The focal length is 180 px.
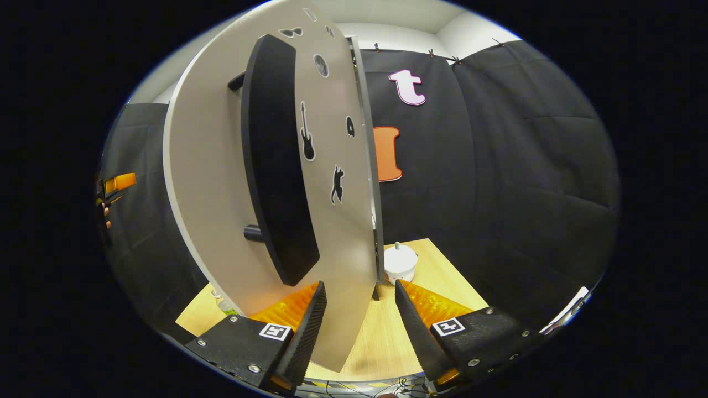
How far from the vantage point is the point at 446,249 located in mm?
947

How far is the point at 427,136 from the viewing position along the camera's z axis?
790mm

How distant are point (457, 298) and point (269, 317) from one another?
0.634 m

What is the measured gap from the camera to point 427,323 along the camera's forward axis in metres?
0.070

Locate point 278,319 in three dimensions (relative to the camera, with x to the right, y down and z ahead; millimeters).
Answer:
(-46, 78, 75)

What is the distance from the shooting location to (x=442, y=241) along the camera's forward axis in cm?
93.4

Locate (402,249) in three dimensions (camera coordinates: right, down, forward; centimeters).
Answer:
(17.1, 19.1, 60.1)

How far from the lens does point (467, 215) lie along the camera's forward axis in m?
0.884

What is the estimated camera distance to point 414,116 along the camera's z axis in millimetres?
764

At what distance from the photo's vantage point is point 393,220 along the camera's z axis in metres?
0.922

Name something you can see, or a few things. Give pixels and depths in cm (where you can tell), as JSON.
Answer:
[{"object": "door", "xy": [221, 182]}, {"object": "white round lidded pot", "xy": [400, 262], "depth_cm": 57.6}]

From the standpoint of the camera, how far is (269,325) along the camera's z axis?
0.062 m

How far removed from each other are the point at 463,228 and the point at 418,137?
64.9 cm
